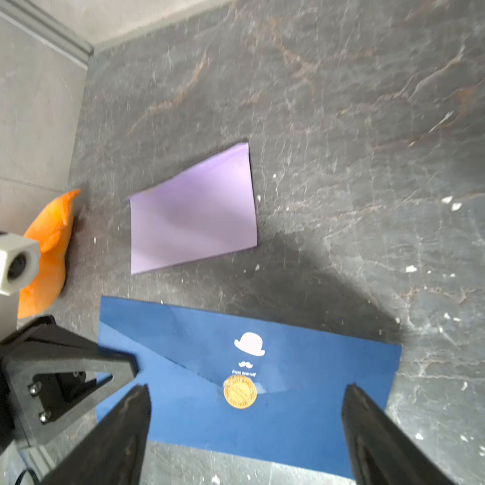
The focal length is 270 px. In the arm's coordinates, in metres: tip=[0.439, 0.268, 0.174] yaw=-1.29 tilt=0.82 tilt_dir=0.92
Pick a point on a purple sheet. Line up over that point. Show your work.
Purple sheet: pixel (195, 214)
Spot straight below the gripper: (335, 347)
Gap right in the image ≈ -0.181 m
Gap up in the image ≈ 0.121 m
Image right, in the arm's axes = (cos(yaw), sin(yaw)) = (cos(-1.29), sin(-1.29)) = (0.277, -0.961)
Image up, in the arm's axes = (-sin(yaw), cos(yaw)) = (0.961, 0.277)
Move = gap right × image right + gap up × image up = -0.181 × (0.277, -0.961) + 0.121 × (0.961, 0.277) = (0.066, 0.207) m
New position = tip + move = (0.439, 0.268) + (0.066, 0.207) = (0.505, 0.475) m
Distance to move = √(0.066² + 0.207²) = 0.217 m
Lined up to begin with (within 0.02 m)? 0.217 ≥ 0.02, so no
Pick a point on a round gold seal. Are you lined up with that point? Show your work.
Round gold seal: pixel (241, 393)
Spot straight below the gripper: (335, 347)
Gap right in the image ≈ -0.064 m
Gap up in the image ≈ -0.034 m
Image right, in the arm's axes = (cos(yaw), sin(yaw)) = (cos(-1.29), sin(-1.29)) = (0.277, -0.961)
Image up, in the arm's axes = (-sin(yaw), cos(yaw)) = (0.961, 0.277)
Move = gap right × image right + gap up × image up = -0.064 × (0.277, -0.961) + (-0.034) × (0.961, 0.277) = (-0.050, 0.052) m
New position = tip + move = (0.439, 0.268) + (-0.050, 0.052) = (0.389, 0.320) m
Distance to move = √((-0.050)² + 0.052²) = 0.072 m
Lined up (within 0.02 m)? 0.072 ≥ 0.02, so no
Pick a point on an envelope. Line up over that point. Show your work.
Envelope: pixel (192, 347)
Spot straight below the gripper: (335, 347)
Gap right in the image ≈ -0.089 m
Gap up in the image ≈ -0.003 m
Image right, in the arm's axes = (cos(yaw), sin(yaw)) = (cos(-1.29), sin(-1.29)) = (0.277, -0.961)
Image up, in the arm's axes = (-sin(yaw), cos(yaw)) = (0.961, 0.277)
Move = gap right × image right + gap up × image up = -0.089 × (0.277, -0.961) + (-0.003) × (0.961, 0.277) = (-0.028, 0.085) m
New position = tip + move = (0.439, 0.268) + (-0.028, 0.085) = (0.411, 0.353) m
Distance to move = √((-0.028)² + 0.085²) = 0.089 m
Lined up to begin with (within 0.02 m)? 0.089 ≥ 0.02, so no
